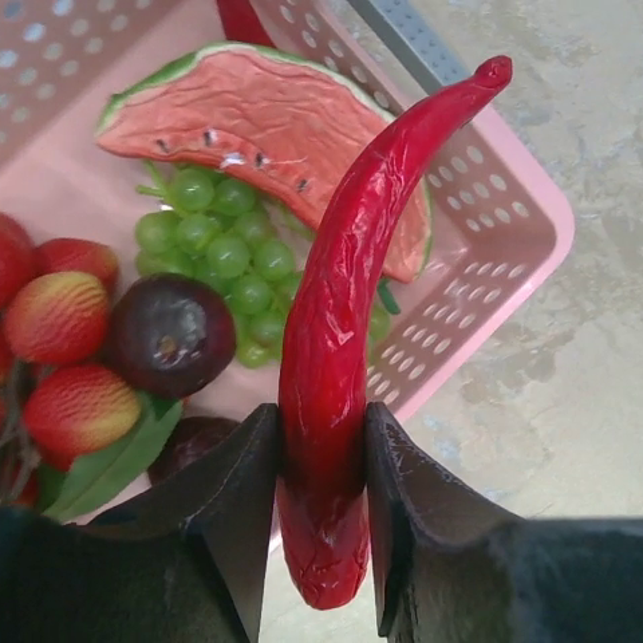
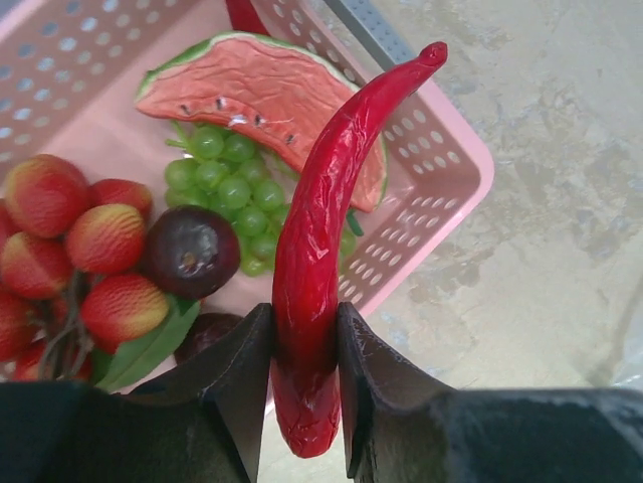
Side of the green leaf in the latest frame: left.
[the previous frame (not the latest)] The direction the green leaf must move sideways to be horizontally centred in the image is right.
